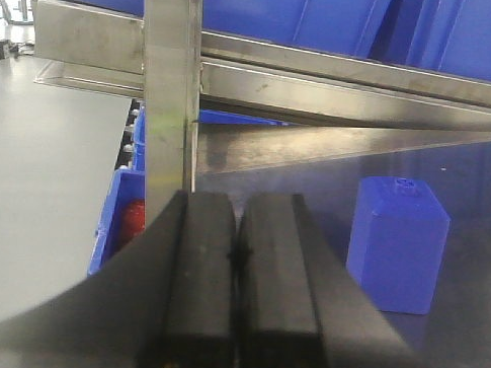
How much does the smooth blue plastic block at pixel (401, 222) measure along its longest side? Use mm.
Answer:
82
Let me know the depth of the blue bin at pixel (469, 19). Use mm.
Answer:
676
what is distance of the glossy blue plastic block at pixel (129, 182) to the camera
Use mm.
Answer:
1189
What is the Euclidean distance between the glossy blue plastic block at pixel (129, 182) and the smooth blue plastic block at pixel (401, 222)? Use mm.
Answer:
960
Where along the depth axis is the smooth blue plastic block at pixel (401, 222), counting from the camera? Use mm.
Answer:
294
